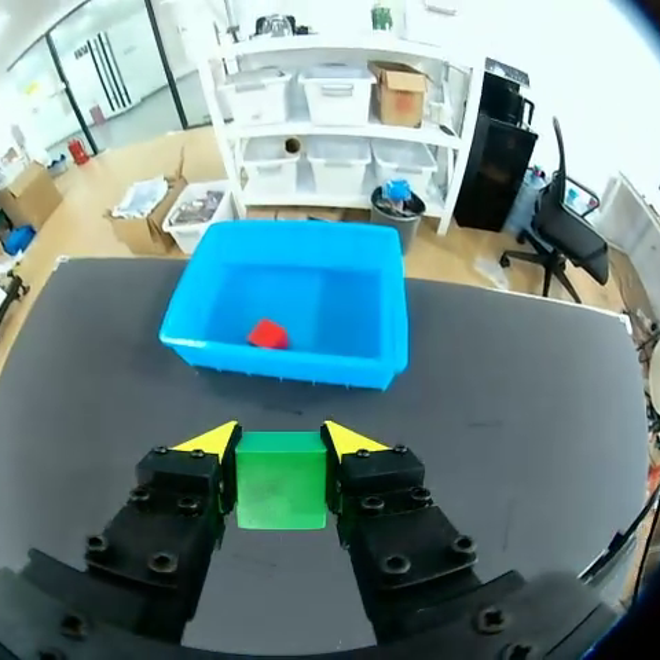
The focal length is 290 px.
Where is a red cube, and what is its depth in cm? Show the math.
Location: (268, 336)
Opposite edges: (253, 329), (287, 345)
Span in the image = sqrt((287 - 253)^2 + (345 - 329)^2) = 38 px
True span ≈ 3.7 cm
Depth = focal length * true span / span in the image = 290 * 3.7 / 38 = 28.2 cm
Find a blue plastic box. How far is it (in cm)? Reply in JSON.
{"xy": [326, 281], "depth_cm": 35.0}
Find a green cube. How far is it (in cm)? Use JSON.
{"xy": [279, 464], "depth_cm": 9.1}
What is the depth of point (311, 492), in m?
0.09
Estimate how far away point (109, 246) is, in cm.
158.6
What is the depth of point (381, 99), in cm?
88.9
